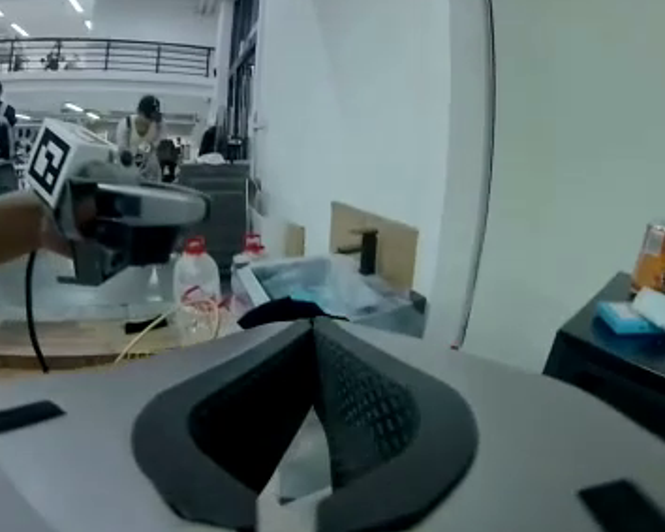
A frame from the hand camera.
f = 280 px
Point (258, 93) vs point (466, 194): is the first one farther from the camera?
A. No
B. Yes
B
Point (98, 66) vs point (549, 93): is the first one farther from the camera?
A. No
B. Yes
B
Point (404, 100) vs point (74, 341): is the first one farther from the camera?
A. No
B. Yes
A
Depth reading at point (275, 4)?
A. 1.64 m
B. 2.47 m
A
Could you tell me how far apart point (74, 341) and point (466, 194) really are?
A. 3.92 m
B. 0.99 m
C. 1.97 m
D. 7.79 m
C
